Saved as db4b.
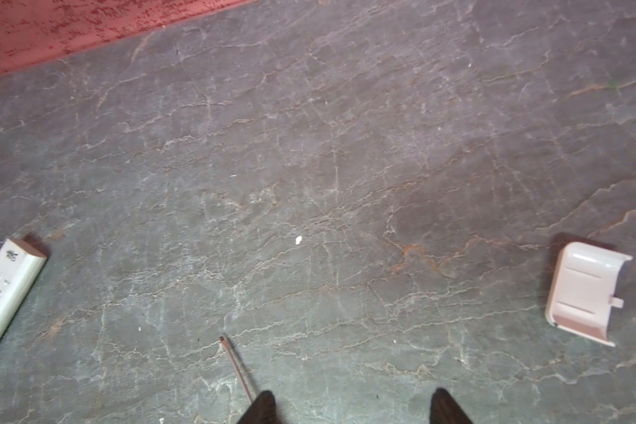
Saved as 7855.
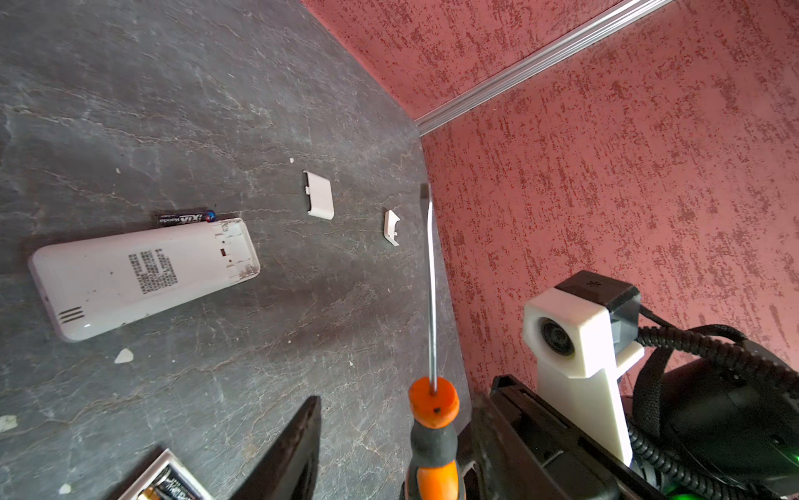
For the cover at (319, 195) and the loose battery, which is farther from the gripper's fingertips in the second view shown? the cover
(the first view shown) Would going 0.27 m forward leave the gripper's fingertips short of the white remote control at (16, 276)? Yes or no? no
